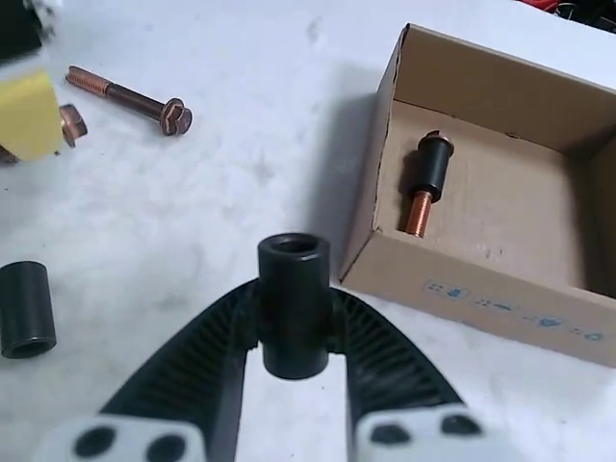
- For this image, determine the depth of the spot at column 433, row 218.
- That's 23.3cm.
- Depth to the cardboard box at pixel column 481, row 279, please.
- It's about 17.1cm away.
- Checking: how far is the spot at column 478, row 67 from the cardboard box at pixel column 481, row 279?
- Somewhere around 13.7cm.
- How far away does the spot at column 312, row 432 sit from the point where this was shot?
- It's about 16.9cm away.
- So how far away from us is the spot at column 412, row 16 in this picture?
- I'd estimate 33.2cm.
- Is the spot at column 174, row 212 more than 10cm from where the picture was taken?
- Yes
